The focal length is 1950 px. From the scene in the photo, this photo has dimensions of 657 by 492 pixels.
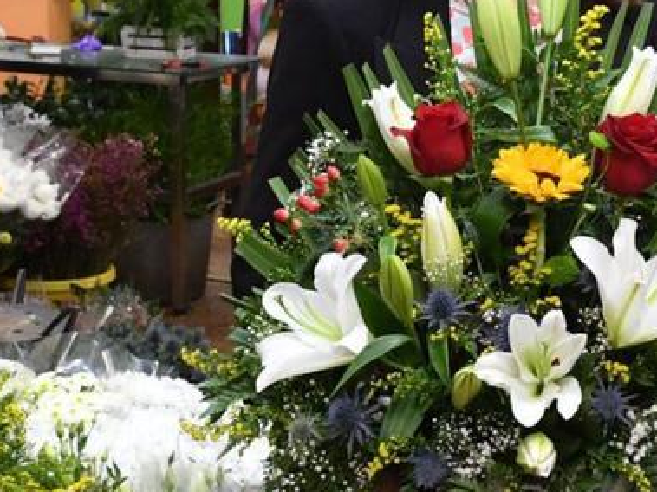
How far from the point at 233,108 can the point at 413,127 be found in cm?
530

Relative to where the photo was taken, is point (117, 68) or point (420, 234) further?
point (117, 68)

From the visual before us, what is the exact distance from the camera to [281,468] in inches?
75.9

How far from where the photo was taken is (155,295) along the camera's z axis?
271 inches

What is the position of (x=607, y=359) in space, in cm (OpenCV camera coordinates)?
(26, 11, 182)

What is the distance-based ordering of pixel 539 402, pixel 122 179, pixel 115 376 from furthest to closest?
pixel 122 179 → pixel 115 376 → pixel 539 402

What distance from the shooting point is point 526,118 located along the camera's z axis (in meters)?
1.90

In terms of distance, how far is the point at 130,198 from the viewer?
5.97 m

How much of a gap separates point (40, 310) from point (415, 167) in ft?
6.91

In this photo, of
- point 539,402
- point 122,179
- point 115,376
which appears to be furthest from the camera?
point 122,179

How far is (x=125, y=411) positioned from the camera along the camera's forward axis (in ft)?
9.65

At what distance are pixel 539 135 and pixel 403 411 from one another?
0.29 meters

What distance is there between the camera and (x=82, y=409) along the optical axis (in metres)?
2.83

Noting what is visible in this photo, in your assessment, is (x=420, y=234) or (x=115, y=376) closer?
(x=420, y=234)

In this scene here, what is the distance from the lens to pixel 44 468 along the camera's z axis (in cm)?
235

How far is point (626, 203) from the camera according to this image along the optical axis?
6.11 feet

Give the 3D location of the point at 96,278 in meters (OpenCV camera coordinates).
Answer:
(-0.65, 0.09, 5.65)

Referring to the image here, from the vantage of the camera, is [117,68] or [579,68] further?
[117,68]

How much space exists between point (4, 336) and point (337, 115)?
1.51 metres

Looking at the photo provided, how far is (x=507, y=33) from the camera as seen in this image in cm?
191

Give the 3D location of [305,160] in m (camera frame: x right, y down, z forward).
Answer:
(-0.02, -0.09, 2.07)

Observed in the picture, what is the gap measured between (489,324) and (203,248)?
5.21 meters

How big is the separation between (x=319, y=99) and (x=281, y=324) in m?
0.48
